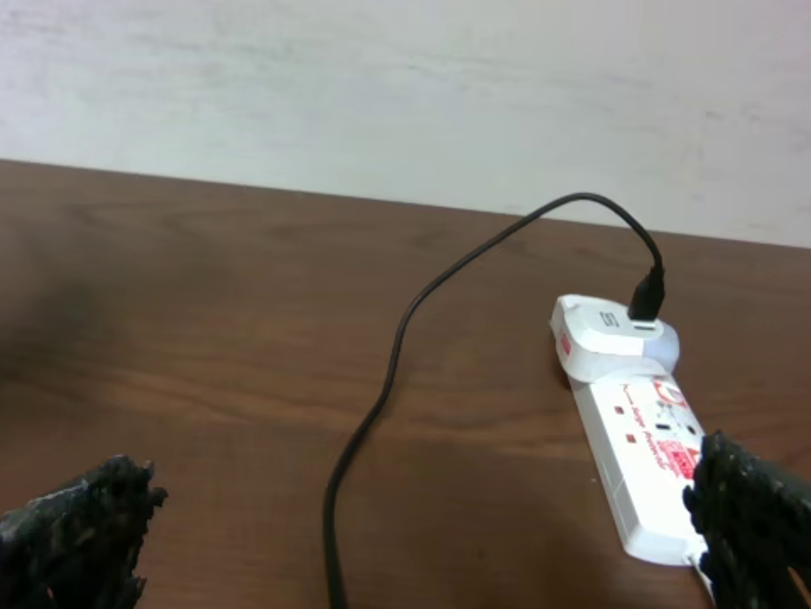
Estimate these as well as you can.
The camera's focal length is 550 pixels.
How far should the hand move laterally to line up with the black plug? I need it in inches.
right by 6.5 inches

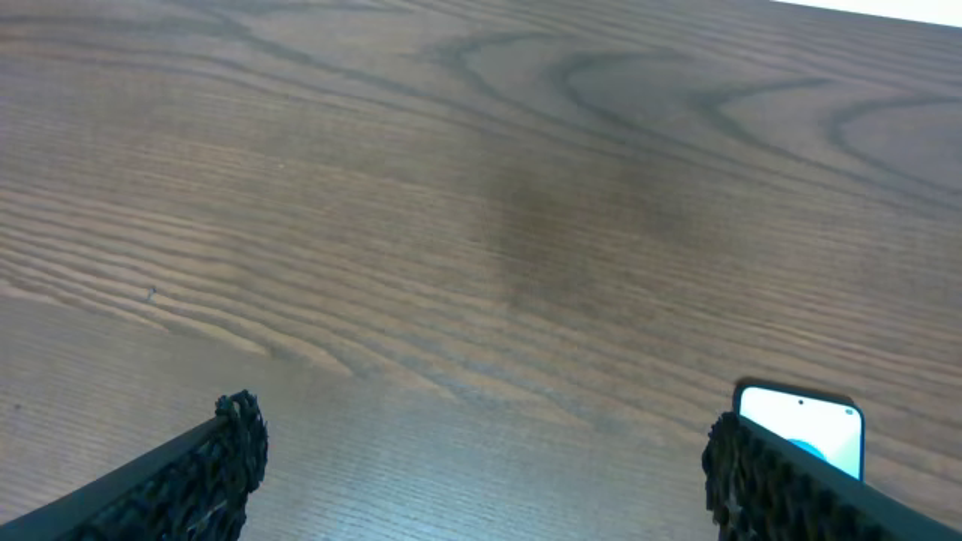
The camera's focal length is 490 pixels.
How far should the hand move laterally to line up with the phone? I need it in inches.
right by 8.0 inches

